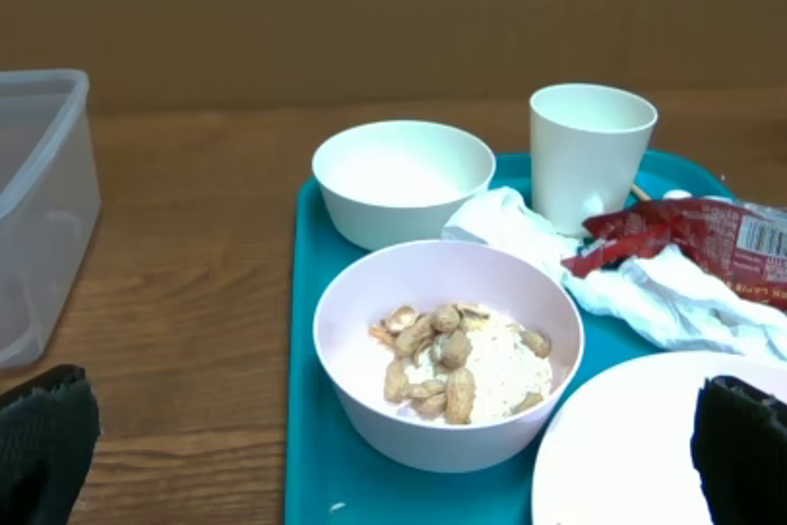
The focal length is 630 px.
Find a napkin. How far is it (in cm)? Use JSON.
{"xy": [677, 305], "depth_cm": 32.4}
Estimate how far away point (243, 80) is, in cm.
60.2
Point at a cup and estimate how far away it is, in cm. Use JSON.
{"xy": [599, 165], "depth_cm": 37.8}
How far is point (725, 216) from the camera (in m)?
0.34
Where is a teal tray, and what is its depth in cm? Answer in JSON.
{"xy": [342, 473], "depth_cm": 26.8}
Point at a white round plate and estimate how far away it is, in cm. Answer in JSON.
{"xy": [613, 473], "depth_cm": 26.2}
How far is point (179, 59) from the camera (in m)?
0.58
